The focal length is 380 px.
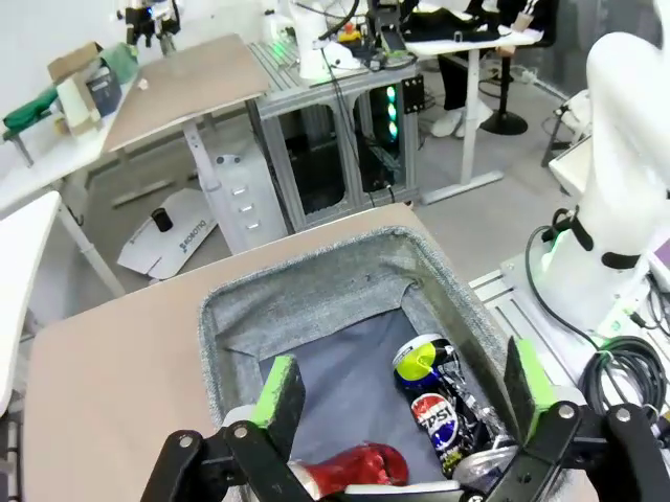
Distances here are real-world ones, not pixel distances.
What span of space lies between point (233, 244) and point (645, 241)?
4.887 feet

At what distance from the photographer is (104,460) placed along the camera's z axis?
0.308 m

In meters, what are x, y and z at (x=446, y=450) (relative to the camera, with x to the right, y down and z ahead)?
(0.090, 0.157, 0.271)

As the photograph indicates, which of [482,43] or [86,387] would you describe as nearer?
[86,387]

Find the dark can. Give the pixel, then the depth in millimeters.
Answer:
(434, 404), 286 millimeters

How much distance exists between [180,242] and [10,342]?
4.212 ft

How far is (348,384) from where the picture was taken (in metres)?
0.345

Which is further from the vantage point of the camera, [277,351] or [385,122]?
[385,122]

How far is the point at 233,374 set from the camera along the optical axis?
35.4 centimetres

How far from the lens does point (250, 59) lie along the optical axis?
140.5 centimetres

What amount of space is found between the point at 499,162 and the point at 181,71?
169.8 centimetres

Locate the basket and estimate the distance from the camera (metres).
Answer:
[315,287], 0.385 metres

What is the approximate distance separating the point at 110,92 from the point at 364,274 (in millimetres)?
1451

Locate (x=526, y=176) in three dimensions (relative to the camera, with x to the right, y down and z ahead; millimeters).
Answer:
(1030, -435, 1839)

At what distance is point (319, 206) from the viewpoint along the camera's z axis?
63.48 inches

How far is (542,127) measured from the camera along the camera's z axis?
217.2 cm

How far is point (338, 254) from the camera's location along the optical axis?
0.374 metres

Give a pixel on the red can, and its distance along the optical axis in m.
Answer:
[351, 470], 0.248 m

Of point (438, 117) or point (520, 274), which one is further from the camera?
point (438, 117)

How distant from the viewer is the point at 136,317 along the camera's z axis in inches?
17.29
